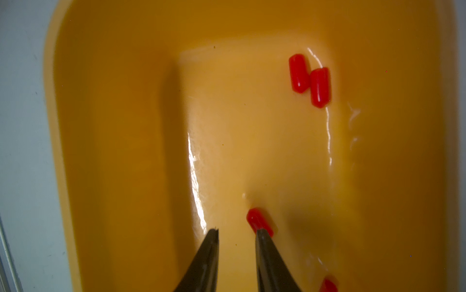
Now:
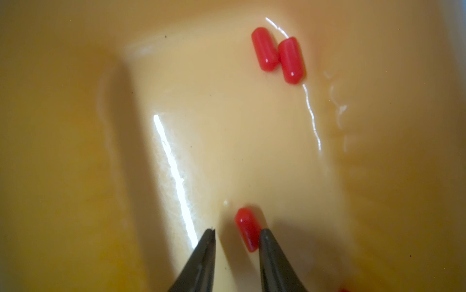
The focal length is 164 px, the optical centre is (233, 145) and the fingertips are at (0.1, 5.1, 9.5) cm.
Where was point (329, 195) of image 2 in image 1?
[331, 204]
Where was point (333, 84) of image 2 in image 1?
[353, 114]
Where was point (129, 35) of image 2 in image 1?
[185, 44]
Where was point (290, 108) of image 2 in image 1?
[311, 127]
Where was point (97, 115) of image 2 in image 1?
[151, 108]
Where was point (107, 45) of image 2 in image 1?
[167, 51]
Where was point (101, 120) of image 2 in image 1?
[154, 112]
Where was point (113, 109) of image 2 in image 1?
[163, 103]
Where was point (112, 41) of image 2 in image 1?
[172, 48]
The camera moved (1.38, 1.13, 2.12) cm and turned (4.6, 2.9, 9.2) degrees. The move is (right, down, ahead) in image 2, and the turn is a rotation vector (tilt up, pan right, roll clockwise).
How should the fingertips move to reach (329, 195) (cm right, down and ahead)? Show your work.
In image 1: (331, 204)
Lens distortion: small
With the camera's turn undone = (331, 204) rotated by (-4.6, -2.9, -9.2) degrees = (332, 201)
Shift in y = 201 − 195 = 6 px, too small to triangulate
Depth by eye ≈ 10.7 cm
Right of the camera ≈ 6.3 cm
Down from the camera ≈ 3.1 cm
From the fingertips = (right, down, depth) − fingertips = (6.3, 3.1, 10.7) − (0.1, 5.1, 9.5) = (6.2, -2.0, 1.2) cm
Between the fingers? no
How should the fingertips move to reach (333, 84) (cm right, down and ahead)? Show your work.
In image 1: (353, 114)
Lens distortion: small
With the camera's turn undone = (353, 114) rotated by (-4.6, -2.9, -9.2) degrees = (334, 111)
Shift in y = 111 − 84 = 27 px
Pixels from centre = 111 − 145 = -34 px
Depth = (focal length × move down − pixels from centre × move ahead) / shift = (164 × 1.13 − (-34) × 2.12) / 27 = (185.32 − (-72.08)) / 27 = 257.4 / 27 = 9.5 cm
Right of the camera ≈ 5.8 cm
Down from the camera ≈ -3.3 cm
From the fingertips = (right, down, depth) − fingertips = (5.8, -3.3, 9.5) − (0.1, 5.1, 9.5) = (5.7, -8.4, 0.0) cm
Between the fingers? no
